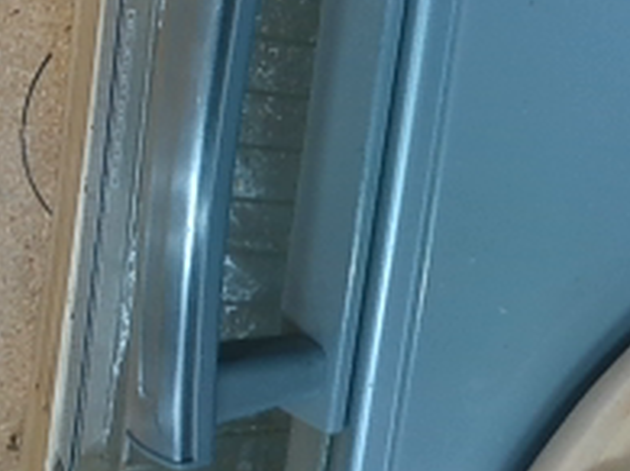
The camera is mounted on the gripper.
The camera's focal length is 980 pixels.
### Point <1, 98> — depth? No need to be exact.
About 42 cm

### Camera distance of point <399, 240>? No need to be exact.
About 23 cm

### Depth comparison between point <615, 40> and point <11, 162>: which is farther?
Point <11, 162>

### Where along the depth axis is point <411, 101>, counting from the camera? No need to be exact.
About 22 cm

